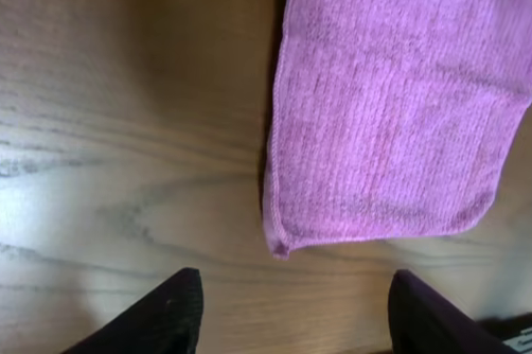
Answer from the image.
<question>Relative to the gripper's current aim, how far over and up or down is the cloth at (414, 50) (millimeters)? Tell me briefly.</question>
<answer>Slide 95 mm right and 34 mm up.</answer>
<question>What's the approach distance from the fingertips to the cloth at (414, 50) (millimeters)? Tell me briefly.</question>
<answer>Around 206 mm to go.</answer>
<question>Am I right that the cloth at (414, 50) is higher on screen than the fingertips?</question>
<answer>Yes.</answer>
